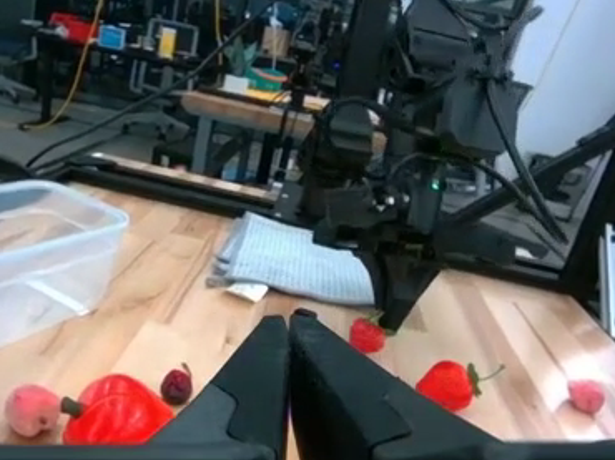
1. As the camera sees it, on which side, left or right, is the strawberry at x=449, y=382 free to be touched without a sideways swipe also catching the small red fruit at x=175, y=389?
right
2. Tap the strawberry at x=449, y=382 on its side farthest from the small red fruit at x=175, y=389. Does it scoot right or left as the camera sees it?
left
